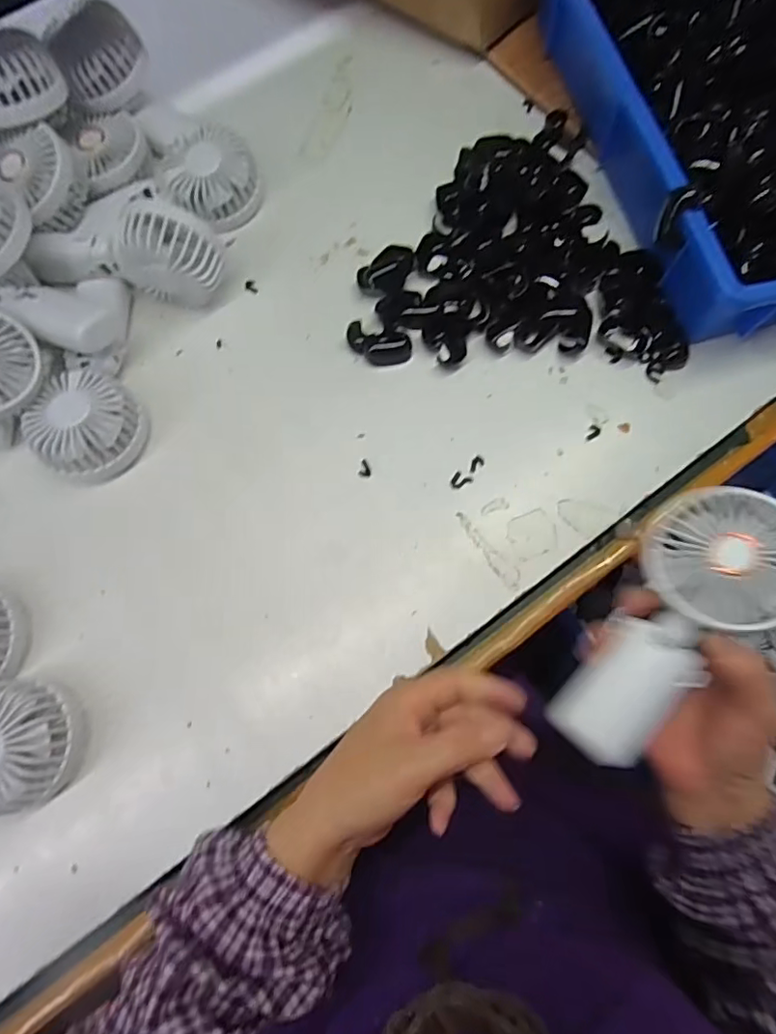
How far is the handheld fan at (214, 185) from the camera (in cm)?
51.5
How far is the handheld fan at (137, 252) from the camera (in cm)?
46.6
